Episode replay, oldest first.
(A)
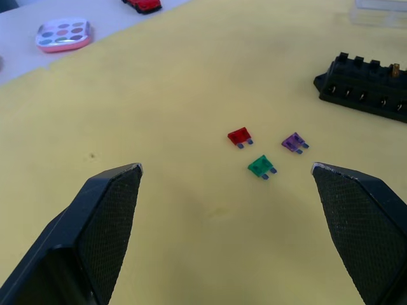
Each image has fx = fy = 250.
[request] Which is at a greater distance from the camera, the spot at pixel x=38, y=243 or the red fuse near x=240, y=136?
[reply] The red fuse near x=240, y=136.
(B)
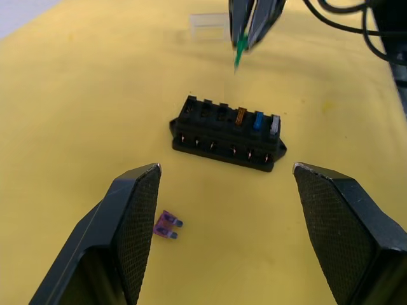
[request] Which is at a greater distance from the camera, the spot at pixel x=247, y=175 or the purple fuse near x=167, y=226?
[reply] The spot at pixel x=247, y=175.
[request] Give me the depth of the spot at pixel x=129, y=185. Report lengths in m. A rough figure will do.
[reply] 0.07 meters.
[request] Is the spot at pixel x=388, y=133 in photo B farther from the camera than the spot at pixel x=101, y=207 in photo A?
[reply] Yes.
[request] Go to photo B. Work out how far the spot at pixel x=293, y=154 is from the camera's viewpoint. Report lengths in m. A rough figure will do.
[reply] 0.24 meters.
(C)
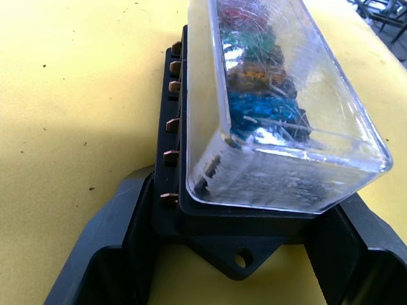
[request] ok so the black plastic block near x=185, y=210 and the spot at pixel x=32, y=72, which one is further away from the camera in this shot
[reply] The spot at pixel x=32, y=72.
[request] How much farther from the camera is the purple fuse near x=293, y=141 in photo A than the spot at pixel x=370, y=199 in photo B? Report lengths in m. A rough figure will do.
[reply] 0.16 meters.
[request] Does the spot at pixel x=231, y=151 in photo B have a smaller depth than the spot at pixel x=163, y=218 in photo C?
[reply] No.
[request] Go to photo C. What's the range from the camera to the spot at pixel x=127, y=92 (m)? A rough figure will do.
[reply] 0.12 meters.
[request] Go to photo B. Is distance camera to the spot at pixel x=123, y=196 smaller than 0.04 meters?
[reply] No.
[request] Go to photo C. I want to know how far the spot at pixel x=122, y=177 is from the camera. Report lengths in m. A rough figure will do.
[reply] 0.10 meters.
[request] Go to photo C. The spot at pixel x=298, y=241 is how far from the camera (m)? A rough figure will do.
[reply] 0.08 meters.
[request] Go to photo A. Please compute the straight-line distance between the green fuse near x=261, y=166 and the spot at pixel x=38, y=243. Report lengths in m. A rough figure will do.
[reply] 0.18 meters.
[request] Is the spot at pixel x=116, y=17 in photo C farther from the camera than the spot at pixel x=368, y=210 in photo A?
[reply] Yes.
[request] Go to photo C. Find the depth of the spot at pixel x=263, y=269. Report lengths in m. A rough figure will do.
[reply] 0.08 meters.
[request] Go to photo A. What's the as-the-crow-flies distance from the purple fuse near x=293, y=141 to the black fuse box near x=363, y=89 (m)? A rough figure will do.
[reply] 0.09 meters.
